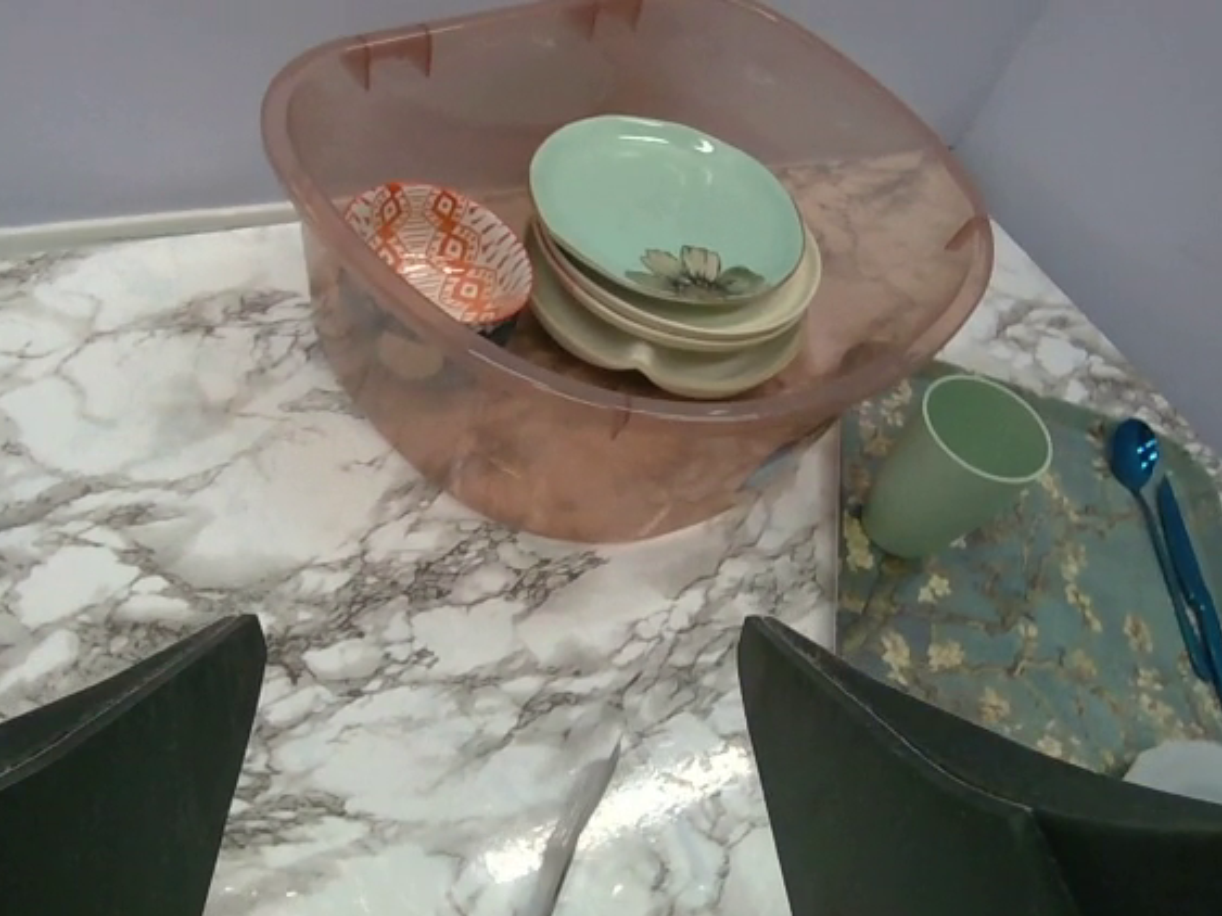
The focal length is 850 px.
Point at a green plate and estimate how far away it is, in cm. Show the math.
Location: (656, 205)
Endpoints: (541, 148), (790, 272)
Apparent size = sqrt((790 - 541)**2 + (272 - 148)**2) = 278 px
True size ~ 19.3 cm
Distance from the camera = focal length * true size / apparent size = 850 * 19.3 / 278 = 59.0 cm
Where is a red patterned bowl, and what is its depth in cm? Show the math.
Location: (450, 248)
Endpoints: (380, 187), (520, 307)
Apparent size = sqrt((520 - 380)**2 + (307 - 187)**2) = 184 px
True size ~ 11.4 cm
Distance from the camera = focal length * true size / apparent size = 850 * 11.4 / 184 = 52.7 cm
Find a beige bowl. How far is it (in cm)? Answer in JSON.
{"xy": [682, 326], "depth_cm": 54.1}
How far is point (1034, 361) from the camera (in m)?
0.709
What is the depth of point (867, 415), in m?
0.622
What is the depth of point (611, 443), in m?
0.404
